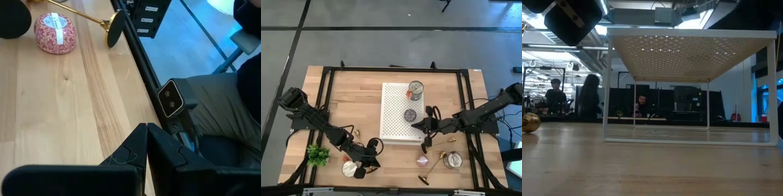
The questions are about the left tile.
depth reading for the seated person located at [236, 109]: 61cm
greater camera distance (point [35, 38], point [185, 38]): Point [185, 38]
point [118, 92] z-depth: 28cm
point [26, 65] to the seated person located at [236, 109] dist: 64cm
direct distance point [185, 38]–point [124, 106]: 202cm
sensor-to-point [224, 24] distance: 261cm
